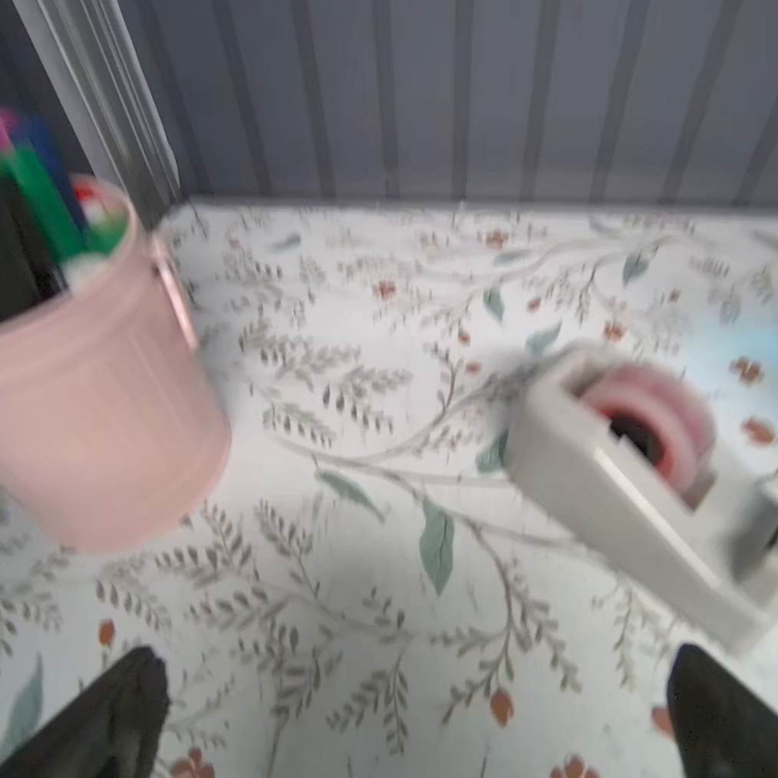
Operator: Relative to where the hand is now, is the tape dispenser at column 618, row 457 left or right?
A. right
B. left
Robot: A.
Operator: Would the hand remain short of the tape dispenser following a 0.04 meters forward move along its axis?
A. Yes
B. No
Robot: A.
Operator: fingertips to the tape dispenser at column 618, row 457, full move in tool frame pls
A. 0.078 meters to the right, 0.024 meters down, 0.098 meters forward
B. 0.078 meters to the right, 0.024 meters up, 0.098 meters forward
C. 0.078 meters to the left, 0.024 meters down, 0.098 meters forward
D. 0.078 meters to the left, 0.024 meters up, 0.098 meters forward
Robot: A.
